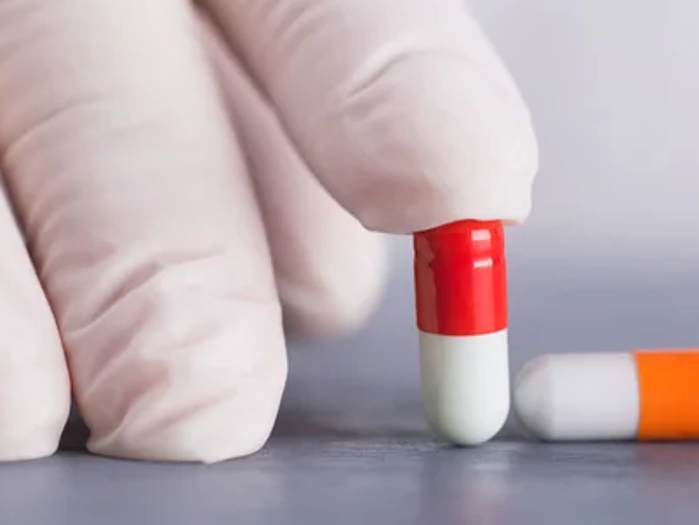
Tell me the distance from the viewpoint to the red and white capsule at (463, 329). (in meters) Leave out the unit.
0.154
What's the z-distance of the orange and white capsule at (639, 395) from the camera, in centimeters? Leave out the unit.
15.8
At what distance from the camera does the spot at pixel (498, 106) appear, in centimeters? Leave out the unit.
15.3
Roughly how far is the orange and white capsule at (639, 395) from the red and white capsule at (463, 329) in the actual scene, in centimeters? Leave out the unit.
1.5
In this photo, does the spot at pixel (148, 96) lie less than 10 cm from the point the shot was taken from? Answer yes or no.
no
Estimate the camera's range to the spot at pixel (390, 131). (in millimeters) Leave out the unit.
150
